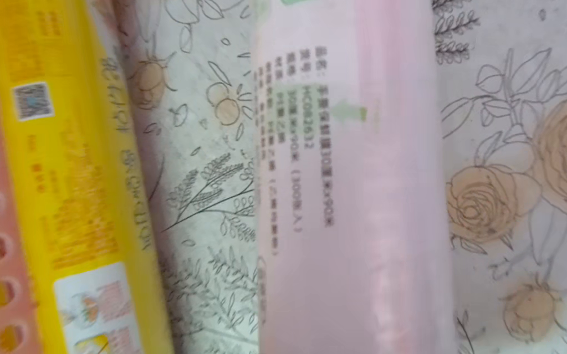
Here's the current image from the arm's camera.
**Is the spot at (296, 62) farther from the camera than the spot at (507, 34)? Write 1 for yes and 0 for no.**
0

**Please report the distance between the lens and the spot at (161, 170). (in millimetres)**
174mm

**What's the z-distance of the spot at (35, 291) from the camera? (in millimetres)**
146mm

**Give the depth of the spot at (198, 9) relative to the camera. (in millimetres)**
164mm

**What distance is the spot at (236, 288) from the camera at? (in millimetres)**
163mm

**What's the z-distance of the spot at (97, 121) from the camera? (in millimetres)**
148mm

